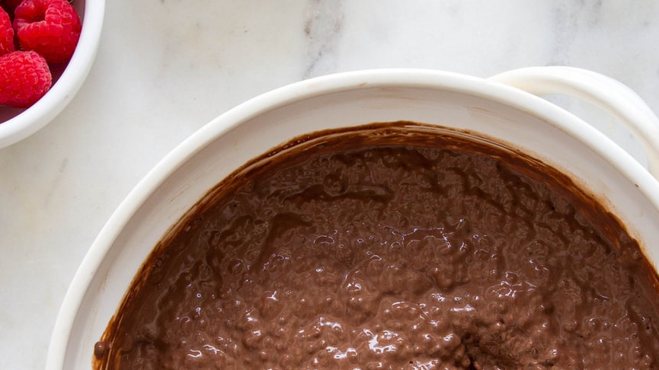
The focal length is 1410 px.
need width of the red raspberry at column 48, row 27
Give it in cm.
approx. 2.1 centimetres

